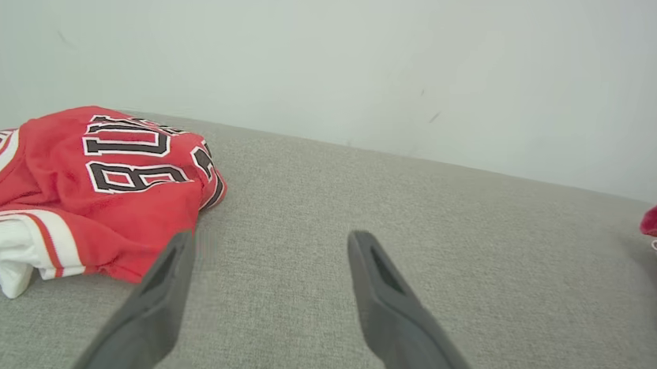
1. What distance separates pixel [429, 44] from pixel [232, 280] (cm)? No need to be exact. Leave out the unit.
47
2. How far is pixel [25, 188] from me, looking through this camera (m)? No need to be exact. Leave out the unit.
0.21
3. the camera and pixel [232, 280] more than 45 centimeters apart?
no
